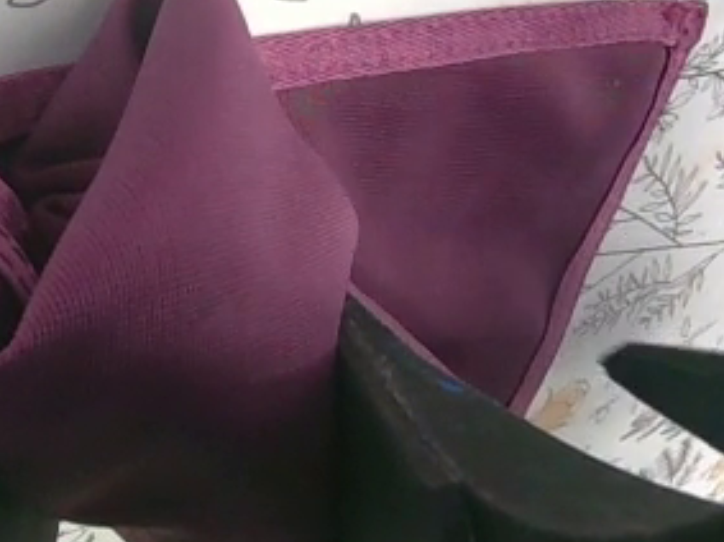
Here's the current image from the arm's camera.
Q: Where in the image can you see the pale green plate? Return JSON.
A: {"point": null}
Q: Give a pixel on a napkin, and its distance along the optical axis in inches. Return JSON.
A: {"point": [167, 198], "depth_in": 4.2}
